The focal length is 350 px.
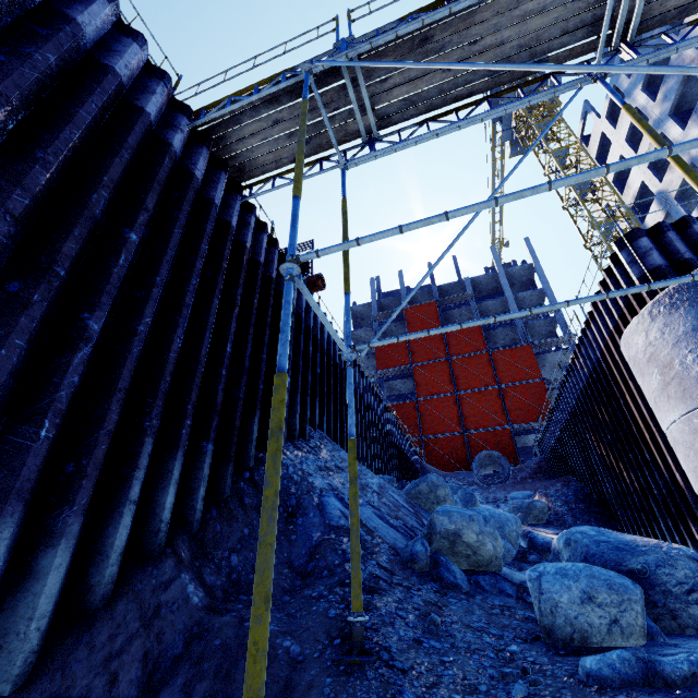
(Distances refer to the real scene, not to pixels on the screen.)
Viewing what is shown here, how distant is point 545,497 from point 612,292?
46.7 ft

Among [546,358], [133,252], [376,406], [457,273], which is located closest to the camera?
[133,252]

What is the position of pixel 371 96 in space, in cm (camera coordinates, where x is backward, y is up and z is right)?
(-589, 426, 38)

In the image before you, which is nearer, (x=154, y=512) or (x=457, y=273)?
(x=154, y=512)

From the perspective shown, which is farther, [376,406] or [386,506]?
[376,406]

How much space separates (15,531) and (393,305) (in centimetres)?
4627

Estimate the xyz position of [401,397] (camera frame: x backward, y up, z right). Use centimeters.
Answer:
(-4281, -595, 649)

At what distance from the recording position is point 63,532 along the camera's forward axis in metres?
2.89

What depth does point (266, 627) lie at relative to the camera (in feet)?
5.39

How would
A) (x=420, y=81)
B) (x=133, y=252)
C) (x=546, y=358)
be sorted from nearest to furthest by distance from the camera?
(x=133, y=252) → (x=420, y=81) → (x=546, y=358)

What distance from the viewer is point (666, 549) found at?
12.2 ft

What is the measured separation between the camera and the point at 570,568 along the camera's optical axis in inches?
133

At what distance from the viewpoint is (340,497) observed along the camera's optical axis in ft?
18.6

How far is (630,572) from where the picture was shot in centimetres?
361

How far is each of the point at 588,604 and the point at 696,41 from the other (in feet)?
23.7

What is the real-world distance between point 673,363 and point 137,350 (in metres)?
6.67

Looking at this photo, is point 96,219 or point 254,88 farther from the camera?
point 254,88

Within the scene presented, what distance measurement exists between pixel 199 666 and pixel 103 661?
0.72 meters

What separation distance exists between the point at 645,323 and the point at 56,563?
725cm

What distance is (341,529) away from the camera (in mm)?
4773

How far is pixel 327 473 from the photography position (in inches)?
254

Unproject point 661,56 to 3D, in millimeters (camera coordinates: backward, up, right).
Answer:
(-4914, 4123, 4400)

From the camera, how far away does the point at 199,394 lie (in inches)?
194
